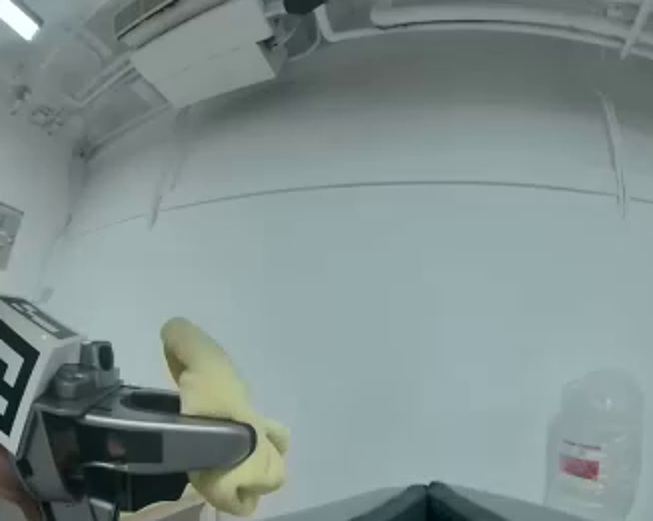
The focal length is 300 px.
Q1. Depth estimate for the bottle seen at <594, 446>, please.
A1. 0.45 metres.

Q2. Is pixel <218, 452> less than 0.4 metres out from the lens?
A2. Yes.

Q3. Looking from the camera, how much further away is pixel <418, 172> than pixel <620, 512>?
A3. 0.93 metres.

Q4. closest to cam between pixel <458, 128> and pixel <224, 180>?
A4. Pixel <458, 128>.

